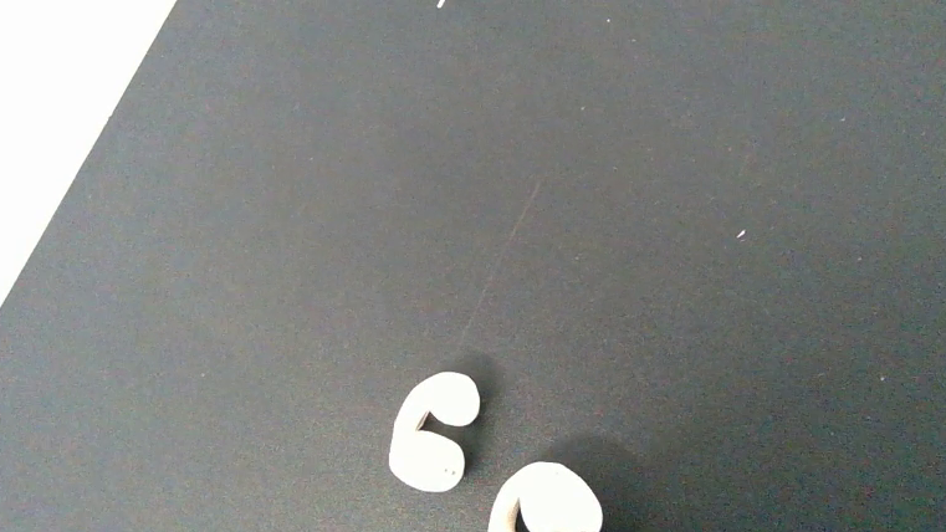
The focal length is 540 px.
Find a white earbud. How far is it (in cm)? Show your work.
Location: (428, 460)
Endpoints: (419, 488), (448, 371)
Apparent size = sqrt((448 - 419)**2 + (488 - 371)**2) = 121 px
Actual size ~ 2.8 cm
Depth = focal length * actual size / apparent size = 540 * 2.8 / 121 = 12.5 cm
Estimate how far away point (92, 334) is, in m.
0.222
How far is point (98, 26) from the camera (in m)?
0.305
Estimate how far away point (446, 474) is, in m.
0.124
